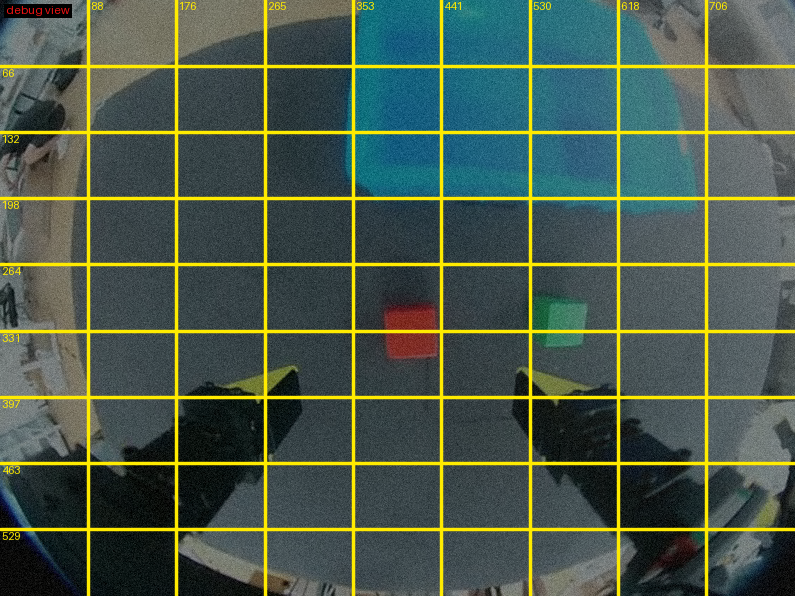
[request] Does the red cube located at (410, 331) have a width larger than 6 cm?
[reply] No
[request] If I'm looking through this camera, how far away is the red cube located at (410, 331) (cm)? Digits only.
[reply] 17.2
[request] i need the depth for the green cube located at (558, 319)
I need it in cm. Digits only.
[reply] 16.8
